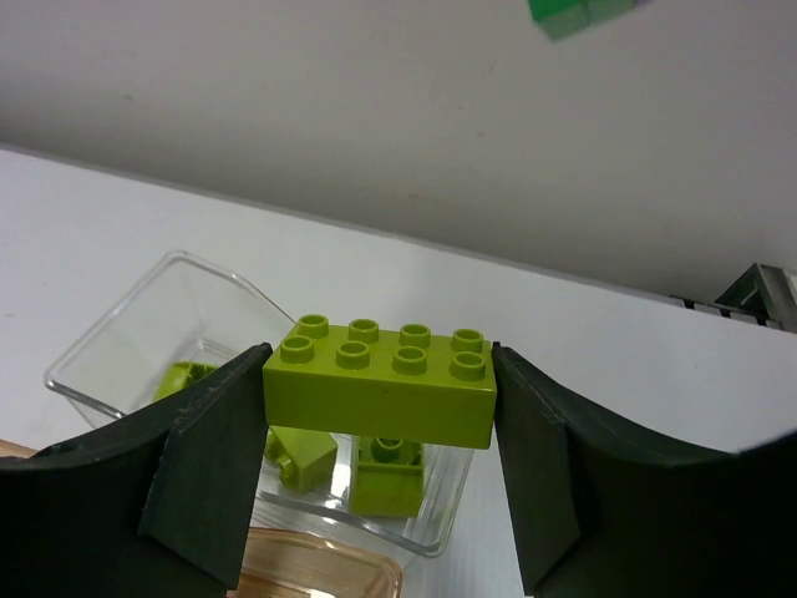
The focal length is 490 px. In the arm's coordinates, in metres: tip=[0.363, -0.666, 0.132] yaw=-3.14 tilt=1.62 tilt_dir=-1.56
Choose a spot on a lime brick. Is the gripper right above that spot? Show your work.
Lime brick: at (380, 380)
Spot straight below the gripper: (381, 360)
Gap right in the picture ≈ -0.001 m
Gap up in the picture ≈ -0.016 m
Picture right, in the arm's axes = (cos(yaw), sin(yaw)) = (cos(-3.14), sin(-3.14)) = (-1.000, -0.002)
Picture up, in the arm's axes = (-sin(yaw), cos(yaw)) = (0.002, -1.000)
Move = gap right * picture right + gap up * picture up = -0.001 * (-1.000, -0.002) + (-0.016) * (0.002, -1.000) = (0.001, 0.016) m
Target = tip + move = (0.363, -0.666) + (0.001, 0.016) = (0.364, -0.650) m
Distance to move = sqrt(0.001^2 + 0.016^2) = 0.016 m
Lined up (within 0.02 m)? 0.016 < 0.02, so yes
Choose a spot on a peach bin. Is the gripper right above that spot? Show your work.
Peach bin: at (330, 568)
Spot straight below the gripper: (381, 360)
Gap right in the picture ≈ -0.010 m
Gap up in the picture ≈ -0.039 m
Picture right, in the arm's axes = (cos(yaw), sin(yaw)) = (cos(-3.14), sin(-3.14)) = (-1.000, -0.002)
Picture up, in the arm's axes = (-sin(yaw), cos(yaw)) = (0.002, -1.000)
Move = gap right * picture right + gap up * picture up = -0.010 * (-1.000, -0.002) + (-0.039) * (0.002, -1.000) = (0.010, 0.039) m
Target = tip + move = (0.363, -0.666) + (0.010, 0.039) = (0.373, -0.627) m
Distance to move = sqrt(0.010^2 + 0.039^2) = 0.040 m
Lined up (within 0.02 m)? 0.040 >= 0.02, so no
